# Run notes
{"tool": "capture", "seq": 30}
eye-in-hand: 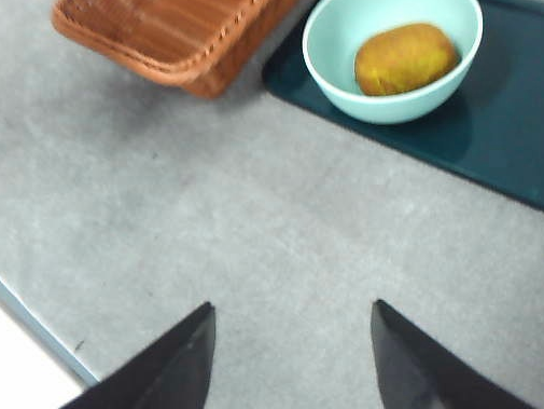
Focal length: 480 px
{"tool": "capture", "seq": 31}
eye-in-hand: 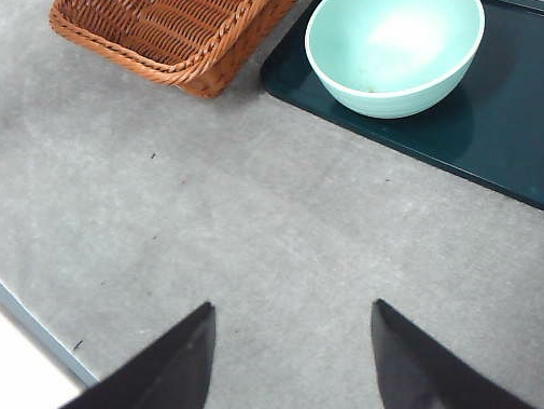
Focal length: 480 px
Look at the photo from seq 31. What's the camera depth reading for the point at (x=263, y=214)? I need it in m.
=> 0.360
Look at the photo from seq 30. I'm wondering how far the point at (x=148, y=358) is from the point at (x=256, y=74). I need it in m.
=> 0.364
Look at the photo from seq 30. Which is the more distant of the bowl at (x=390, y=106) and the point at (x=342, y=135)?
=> point at (x=342, y=135)
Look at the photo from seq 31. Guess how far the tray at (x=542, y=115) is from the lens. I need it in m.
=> 0.330
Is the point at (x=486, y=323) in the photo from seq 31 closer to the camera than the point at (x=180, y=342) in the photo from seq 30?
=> no
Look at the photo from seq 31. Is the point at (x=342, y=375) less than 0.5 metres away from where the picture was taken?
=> yes
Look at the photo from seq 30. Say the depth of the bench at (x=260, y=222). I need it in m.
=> 0.358
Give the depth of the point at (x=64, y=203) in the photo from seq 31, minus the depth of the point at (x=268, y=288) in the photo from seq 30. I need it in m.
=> 0.085
